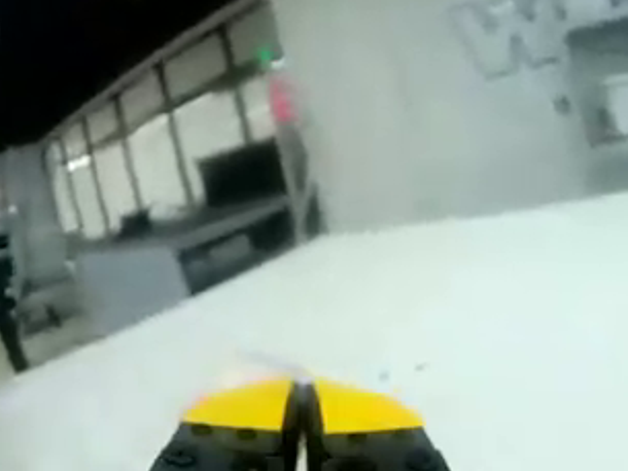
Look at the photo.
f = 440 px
<question>Between pixel (546, 219) and pixel (153, 305), which is further from where the shot was taken?</question>
<answer>pixel (153, 305)</answer>
<question>What depth does the camera see pixel (357, 75) at in feet?</question>
<answer>8.2 feet</answer>
<question>How far does the camera sit from pixel (528, 120) in feet?</question>
<answer>7.1 feet</answer>
<question>In three-dimensional space, how far apart are pixel (215, 15) and pixel (546, 219) in feet?</question>
<answer>12.3 feet</answer>
<question>What depth does the camera see pixel (542, 165) at in feet?</question>
<answer>7.2 feet</answer>
